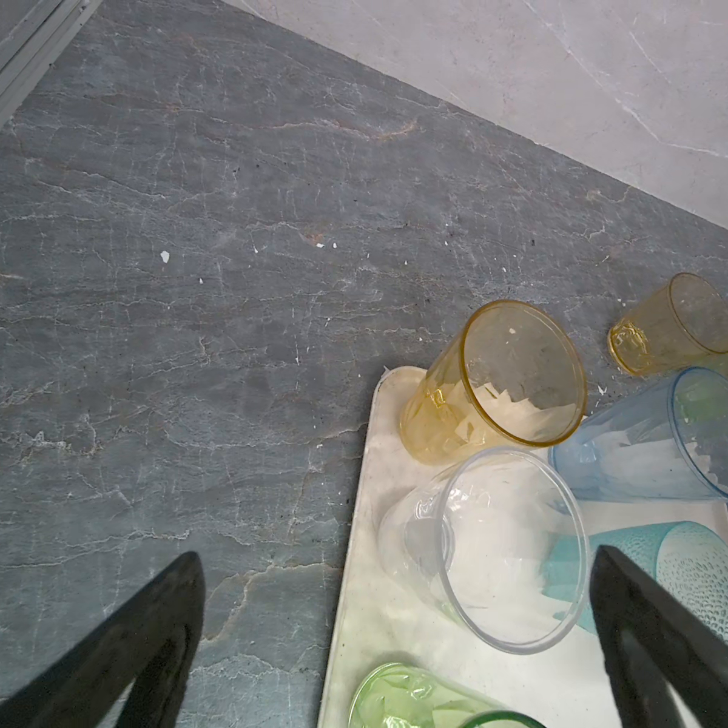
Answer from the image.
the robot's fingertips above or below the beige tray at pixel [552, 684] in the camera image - above
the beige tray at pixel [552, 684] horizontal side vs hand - right
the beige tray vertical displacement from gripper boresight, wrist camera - down: 264 mm
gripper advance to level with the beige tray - 106 mm
